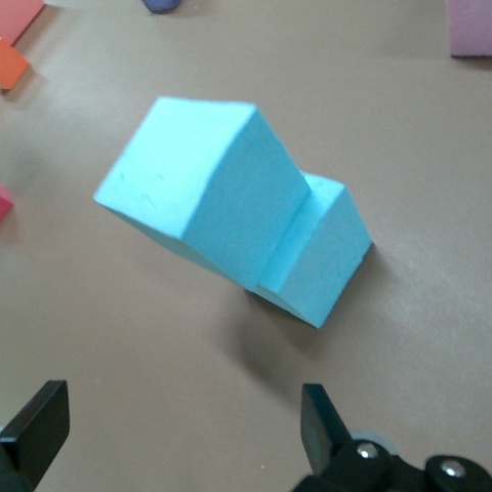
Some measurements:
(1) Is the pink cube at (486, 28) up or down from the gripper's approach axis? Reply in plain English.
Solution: In the tool frame, the vertical direction toward the pink cube at (486, 28) is up.
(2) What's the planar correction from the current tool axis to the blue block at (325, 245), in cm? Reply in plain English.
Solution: The sideways and vertical offset from the gripper's axis to the blue block at (325, 245) is 6.7 centimeters right and 5.6 centimeters up.
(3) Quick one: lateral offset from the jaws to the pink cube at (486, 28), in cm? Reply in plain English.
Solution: For the fingers to line up with the pink cube at (486, 28), the hand should shift 17.0 centimeters right.
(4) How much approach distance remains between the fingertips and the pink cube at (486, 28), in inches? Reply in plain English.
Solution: The along-axis distance from the fingertips to the pink cube at (486, 28) works out to 3.3 inches.
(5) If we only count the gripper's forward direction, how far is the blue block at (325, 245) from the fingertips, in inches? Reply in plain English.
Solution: Along the tool axis, the blue block at (325, 245) sits beyond the tool tip by 1.6 inches.
